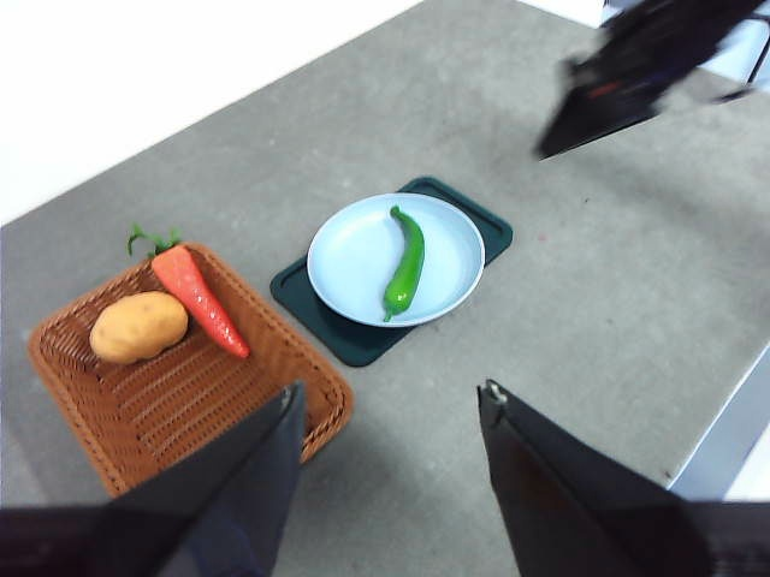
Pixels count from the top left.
Estimate the blue plate's real width, not how big it looks in the image. Report lengths in inches.
8.0
At what distance from the camera does the green pepper appear? Report lengths in inches.
23.5
Given the blue plate and the brown wicker basket, return the one farther from the camera.
blue plate
